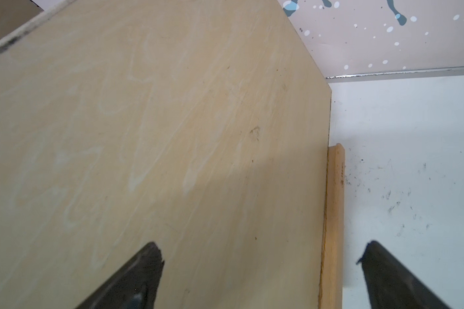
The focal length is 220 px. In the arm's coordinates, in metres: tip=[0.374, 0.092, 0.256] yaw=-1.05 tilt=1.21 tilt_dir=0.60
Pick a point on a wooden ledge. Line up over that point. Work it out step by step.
Wooden ledge: pixel (335, 222)
Where the gripper would land: (298, 300)
Error right in the image ≈ 0.049 m
Error up in the image ≈ 0.075 m
Image right, in the arm's axes = (cos(yaw), sin(yaw)) = (cos(-1.05), sin(-1.05)) = (0.498, -0.867)
Image up, in the arm's axes = (-sin(yaw), cos(yaw)) = (0.867, 0.498)
Move = error right · image right + error up · image up = 0.049 · (0.498, -0.867) + 0.075 · (0.867, 0.498) = (0.089, -0.005) m
Goal = tip + move = (0.374, 0.092) + (0.089, -0.005) = (0.463, 0.087) m
Distance to move = √(0.089² + (-0.005)²) = 0.089 m
Lined up to begin with (within 0.02 m)? 0.089 ≥ 0.02, so no
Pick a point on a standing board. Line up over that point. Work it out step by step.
Standing board: pixel (153, 119)
Where the gripper would land: (298, 300)
Error right in the image ≈ -0.064 m
Error up in the image ≈ 0.067 m
Image right, in the arm's axes = (cos(yaw), sin(yaw)) = (cos(-1.05), sin(-1.05)) = (0.498, -0.867)
Image up, in the arm's axes = (-sin(yaw), cos(yaw)) = (0.867, 0.498)
Move = error right · image right + error up · image up = -0.064 · (0.498, -0.867) + 0.067 · (0.867, 0.498) = (0.026, 0.089) m
Goal = tip + move = (0.374, 0.092) + (0.026, 0.089) = (0.400, 0.181) m
Distance to move = √(0.026² + 0.089²) = 0.093 m
Lined up to begin with (within 0.02 m)? 0.093 ≥ 0.02, so no
